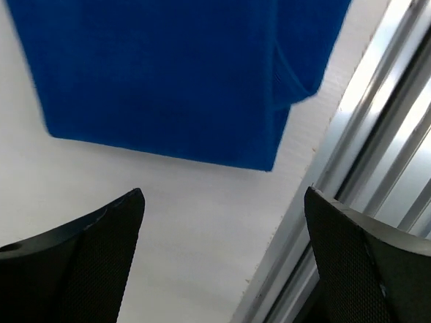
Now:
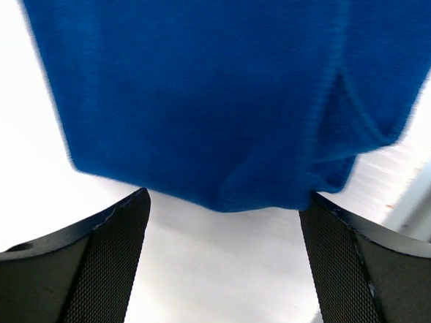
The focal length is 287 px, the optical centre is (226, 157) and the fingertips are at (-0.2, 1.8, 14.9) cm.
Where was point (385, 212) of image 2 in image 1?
[311, 156]
